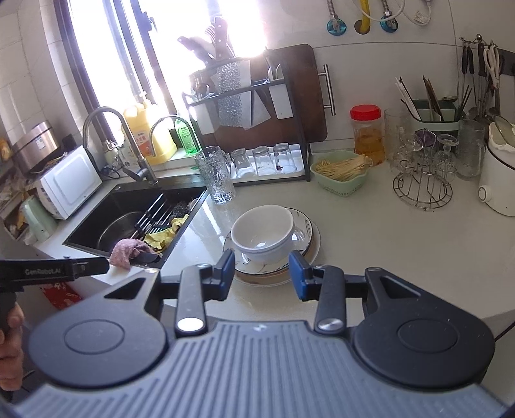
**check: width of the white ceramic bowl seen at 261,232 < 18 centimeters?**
Yes

